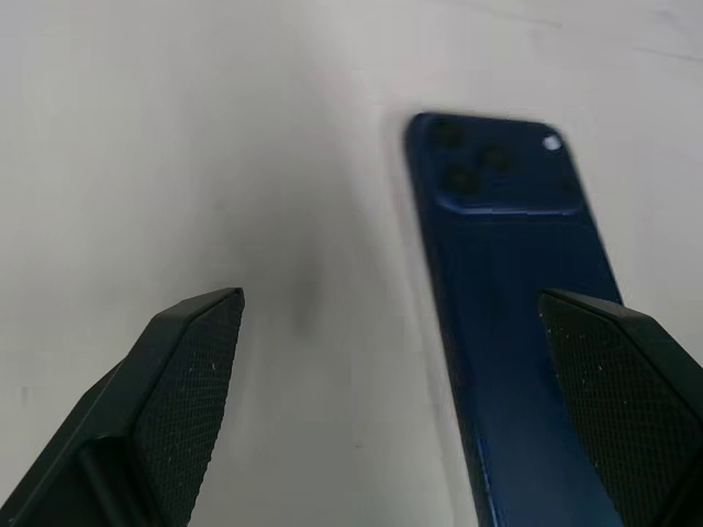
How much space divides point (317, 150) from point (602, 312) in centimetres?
10.1

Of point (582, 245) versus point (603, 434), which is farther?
point (582, 245)

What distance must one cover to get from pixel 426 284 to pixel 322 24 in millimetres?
108

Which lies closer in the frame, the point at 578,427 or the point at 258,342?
the point at 578,427

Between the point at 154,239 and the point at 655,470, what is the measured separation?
0.119 meters

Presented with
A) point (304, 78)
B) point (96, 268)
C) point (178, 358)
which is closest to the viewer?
point (178, 358)

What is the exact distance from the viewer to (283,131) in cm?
14.4

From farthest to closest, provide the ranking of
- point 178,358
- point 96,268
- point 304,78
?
point 304,78 > point 96,268 > point 178,358

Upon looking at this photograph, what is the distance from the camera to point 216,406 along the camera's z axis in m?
0.083

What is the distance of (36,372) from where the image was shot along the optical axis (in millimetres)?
99

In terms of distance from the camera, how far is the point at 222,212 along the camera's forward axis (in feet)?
0.417

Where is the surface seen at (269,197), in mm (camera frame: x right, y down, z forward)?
(-25, -21, 134)

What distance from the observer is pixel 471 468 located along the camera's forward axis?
12.5 centimetres

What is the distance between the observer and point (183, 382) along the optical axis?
0.068 meters

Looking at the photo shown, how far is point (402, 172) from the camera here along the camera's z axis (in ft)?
0.501

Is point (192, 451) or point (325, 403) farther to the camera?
point (325, 403)

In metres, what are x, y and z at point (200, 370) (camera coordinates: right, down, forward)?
(-0.026, 0.018, 0.075)

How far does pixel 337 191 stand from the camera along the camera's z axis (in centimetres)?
14.3

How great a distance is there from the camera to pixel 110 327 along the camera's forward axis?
0.351 feet

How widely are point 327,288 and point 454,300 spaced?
0.136 feet

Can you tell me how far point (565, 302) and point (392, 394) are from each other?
5.7 cm

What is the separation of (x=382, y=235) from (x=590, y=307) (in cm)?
7.3

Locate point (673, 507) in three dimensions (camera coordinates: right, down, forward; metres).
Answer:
(0.045, 0.034, 0.059)
